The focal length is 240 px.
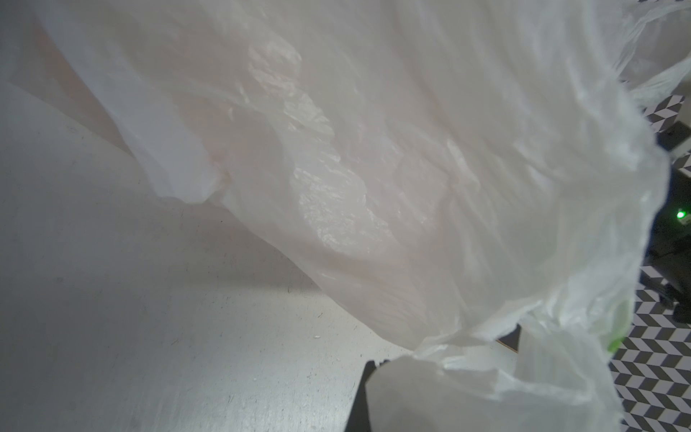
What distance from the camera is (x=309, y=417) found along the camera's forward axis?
18.0cm

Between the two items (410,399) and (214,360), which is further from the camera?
(214,360)

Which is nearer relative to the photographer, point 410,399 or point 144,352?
point 410,399

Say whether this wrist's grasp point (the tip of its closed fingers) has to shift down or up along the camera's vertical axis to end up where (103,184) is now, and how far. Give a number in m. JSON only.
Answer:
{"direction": "up", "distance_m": 0.075}

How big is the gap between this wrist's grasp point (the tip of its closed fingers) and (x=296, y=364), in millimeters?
110

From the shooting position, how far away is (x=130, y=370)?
130mm

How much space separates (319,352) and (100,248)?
0.148 meters

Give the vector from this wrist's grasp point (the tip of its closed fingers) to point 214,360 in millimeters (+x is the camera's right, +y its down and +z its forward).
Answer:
(-95, 25, 58)

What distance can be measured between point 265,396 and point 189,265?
0.316 feet

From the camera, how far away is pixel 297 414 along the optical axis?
6.92 inches

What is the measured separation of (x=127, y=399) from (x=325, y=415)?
4.83 inches

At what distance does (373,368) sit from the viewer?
87mm

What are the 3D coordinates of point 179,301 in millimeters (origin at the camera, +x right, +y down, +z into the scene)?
(-114, 40, 147)

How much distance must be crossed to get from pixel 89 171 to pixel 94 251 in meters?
0.042

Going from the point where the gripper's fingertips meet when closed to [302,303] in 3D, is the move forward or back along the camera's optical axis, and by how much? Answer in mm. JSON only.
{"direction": "forward", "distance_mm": 97}

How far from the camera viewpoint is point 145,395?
5.19 inches

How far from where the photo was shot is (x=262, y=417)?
16.2 cm

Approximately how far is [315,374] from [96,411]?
119mm

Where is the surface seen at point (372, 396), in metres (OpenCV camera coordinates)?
(0.002, 0.045, 0.071)

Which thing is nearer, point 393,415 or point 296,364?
point 393,415

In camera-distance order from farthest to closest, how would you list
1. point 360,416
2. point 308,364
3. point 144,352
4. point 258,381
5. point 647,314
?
point 647,314, point 308,364, point 258,381, point 144,352, point 360,416

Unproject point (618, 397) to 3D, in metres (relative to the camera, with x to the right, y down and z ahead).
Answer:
(0.569, 0.351, 0.545)

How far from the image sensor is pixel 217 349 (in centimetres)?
15.5

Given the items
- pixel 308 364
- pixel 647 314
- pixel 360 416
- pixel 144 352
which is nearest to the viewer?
pixel 360 416

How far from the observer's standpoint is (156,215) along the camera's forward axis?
147mm

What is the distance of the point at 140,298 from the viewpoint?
0.450 feet
